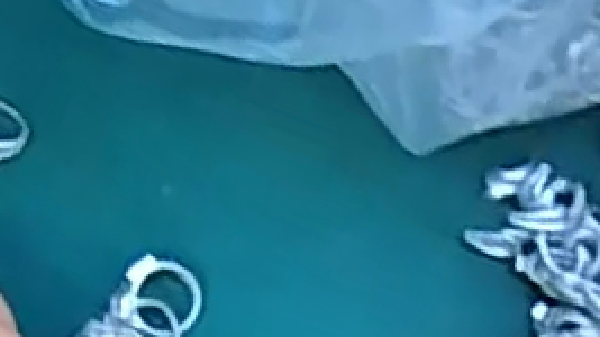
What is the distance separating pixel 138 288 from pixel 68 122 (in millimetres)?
64

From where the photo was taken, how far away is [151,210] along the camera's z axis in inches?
15.14

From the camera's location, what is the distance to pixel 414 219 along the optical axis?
39.3 centimetres

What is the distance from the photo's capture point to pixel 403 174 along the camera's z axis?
1.318ft

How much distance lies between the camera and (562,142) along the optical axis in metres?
0.405

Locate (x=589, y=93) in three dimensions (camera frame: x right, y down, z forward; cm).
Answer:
(8.3, -2.2, 38.0)

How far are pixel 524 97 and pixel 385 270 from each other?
6.4cm

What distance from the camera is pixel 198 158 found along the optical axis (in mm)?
398

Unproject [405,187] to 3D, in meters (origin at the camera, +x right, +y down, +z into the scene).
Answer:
(0.032, 0.006, 0.400)

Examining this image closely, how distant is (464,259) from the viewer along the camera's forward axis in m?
0.385

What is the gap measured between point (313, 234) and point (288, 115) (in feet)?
0.141

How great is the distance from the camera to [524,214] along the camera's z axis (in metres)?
0.386

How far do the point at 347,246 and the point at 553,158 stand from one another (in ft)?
0.226

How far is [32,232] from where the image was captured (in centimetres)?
37.3

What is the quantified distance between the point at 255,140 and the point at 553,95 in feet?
0.301

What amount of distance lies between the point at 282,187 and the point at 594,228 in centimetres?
9.2

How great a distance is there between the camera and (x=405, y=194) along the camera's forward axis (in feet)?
1.308

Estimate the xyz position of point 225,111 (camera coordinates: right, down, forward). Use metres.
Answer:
(-0.023, -0.018, 0.409)
